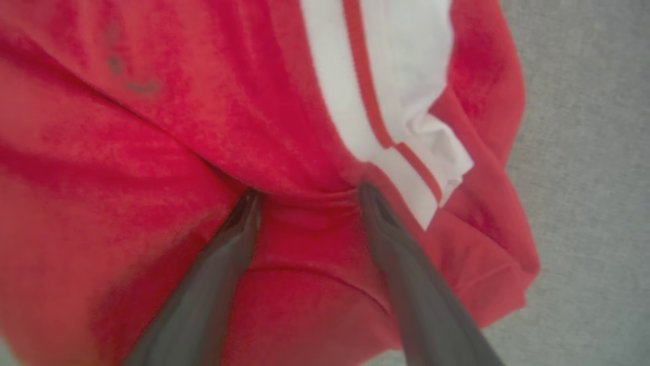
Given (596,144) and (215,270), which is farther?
(596,144)

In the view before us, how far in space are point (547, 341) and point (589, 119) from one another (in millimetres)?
104

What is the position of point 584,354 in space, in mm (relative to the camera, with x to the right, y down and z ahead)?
(132, 90, 113)

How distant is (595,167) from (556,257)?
4.0 cm

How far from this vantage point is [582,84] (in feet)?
0.287

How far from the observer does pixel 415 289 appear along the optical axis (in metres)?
0.065

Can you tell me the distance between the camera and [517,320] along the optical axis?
110mm

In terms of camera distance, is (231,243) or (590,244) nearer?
(231,243)

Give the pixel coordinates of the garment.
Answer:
(152,127)

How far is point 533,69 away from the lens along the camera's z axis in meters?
0.088

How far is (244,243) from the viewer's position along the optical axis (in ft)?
0.275

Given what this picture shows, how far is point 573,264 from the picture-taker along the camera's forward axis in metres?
0.102

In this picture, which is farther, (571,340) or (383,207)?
(571,340)

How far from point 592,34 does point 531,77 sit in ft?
0.092

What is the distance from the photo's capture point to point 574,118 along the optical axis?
0.295 feet

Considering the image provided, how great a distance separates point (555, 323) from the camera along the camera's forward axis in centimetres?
10.9

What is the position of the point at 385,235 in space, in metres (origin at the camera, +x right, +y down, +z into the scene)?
(0.020, 0.019, 0.079)

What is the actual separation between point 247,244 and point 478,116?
9.7cm
